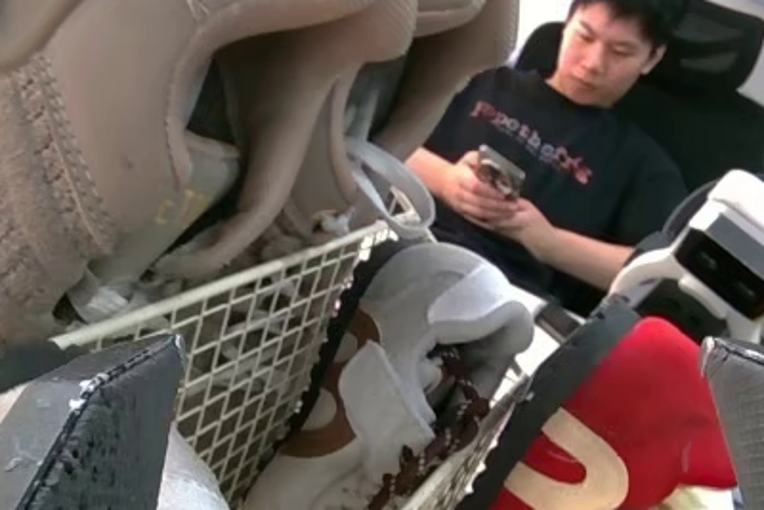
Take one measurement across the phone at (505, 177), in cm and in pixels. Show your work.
True size ≈ 6.6 cm
Edges: (480, 160), (520, 187)
Size in pixels = √((520 - 480)² + (187 - 160)²) = 48 px
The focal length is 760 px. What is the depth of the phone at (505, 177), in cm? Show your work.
Depth = focal length · true size / size in pixels = 760 · 6.6 / 48 = 104.5 cm
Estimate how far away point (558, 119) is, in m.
1.290
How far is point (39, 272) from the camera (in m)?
0.167
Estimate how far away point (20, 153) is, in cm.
16.0
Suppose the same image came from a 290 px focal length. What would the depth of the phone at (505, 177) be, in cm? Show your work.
Depth = focal length · true size / size in pixels = 290 · 6.6 / 48 = 39.9 cm
